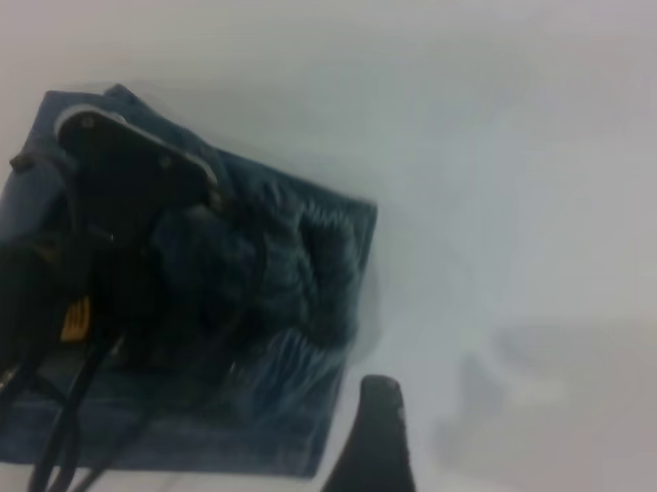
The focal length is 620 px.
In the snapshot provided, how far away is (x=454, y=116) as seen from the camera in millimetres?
418

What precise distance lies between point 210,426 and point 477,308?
0.600ft

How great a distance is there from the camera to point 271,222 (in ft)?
1.277

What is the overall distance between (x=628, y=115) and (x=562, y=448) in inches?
8.30

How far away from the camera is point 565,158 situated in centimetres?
40.1

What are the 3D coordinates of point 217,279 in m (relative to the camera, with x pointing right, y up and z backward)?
(-0.066, -0.017, -0.388)

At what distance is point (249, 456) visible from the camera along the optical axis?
394 mm

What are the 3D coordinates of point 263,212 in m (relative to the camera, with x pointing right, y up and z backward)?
(-0.037, 0.024, -0.390)

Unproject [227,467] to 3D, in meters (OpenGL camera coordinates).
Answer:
(-0.061, -0.137, -0.398)

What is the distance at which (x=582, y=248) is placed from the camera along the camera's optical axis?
1.280 ft

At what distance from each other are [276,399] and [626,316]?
0.218 meters

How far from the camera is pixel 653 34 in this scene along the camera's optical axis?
0.403 meters

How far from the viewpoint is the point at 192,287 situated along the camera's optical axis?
38.8 cm

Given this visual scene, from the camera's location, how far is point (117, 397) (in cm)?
38.9

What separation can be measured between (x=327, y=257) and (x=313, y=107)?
0.371 ft

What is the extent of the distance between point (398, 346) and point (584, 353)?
0.111 meters

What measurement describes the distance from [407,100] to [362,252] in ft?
0.361

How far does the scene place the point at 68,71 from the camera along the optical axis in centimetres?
47.0
